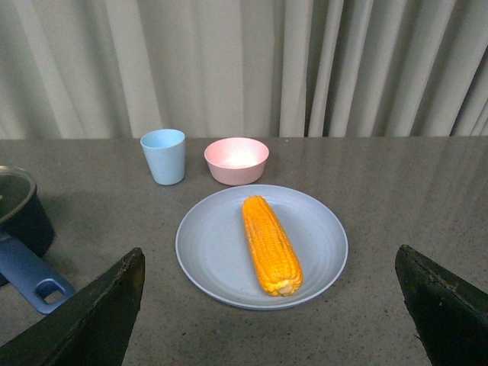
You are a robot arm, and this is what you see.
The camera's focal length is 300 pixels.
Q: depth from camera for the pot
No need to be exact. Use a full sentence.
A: The depth of the pot is 37 centimetres.
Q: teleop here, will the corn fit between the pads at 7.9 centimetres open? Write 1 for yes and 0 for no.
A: 1
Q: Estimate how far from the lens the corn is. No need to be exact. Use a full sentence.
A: The corn lies at roughly 33 centimetres from the camera.
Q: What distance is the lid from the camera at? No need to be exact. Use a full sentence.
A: Along the camera's viewing axis, the lid is 43 centimetres out.
